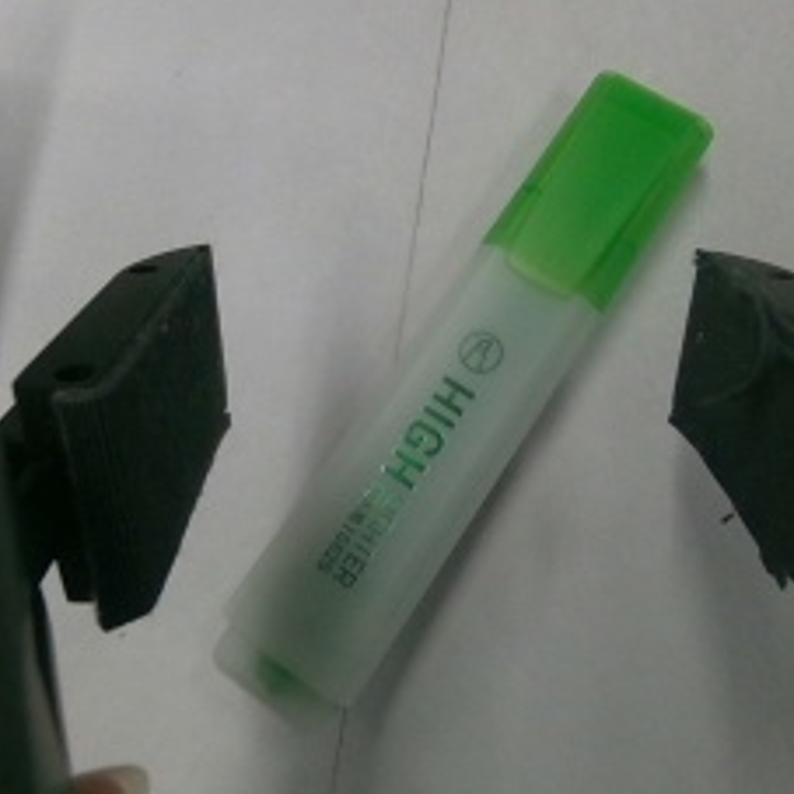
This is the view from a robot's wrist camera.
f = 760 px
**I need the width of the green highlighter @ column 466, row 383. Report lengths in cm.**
Approximately 2.5 centimetres.

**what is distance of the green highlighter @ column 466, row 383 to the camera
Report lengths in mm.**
It's about 125 millimetres away.

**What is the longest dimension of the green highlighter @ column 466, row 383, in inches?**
I'd say 4.7 inches.

